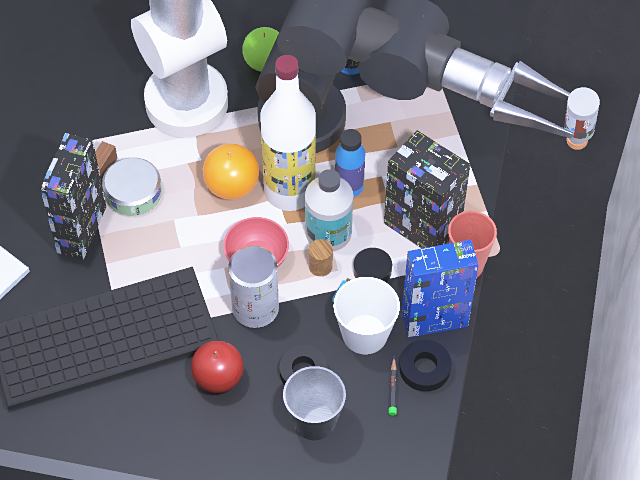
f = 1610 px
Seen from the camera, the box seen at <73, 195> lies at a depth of 2.19 m.
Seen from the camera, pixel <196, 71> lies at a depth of 2.34 m.
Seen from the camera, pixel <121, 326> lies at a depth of 2.24 m.
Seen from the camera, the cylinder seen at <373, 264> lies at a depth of 2.28 m.
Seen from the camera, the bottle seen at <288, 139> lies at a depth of 2.20 m.
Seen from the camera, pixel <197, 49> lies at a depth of 2.28 m.
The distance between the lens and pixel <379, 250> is 2.30 m.
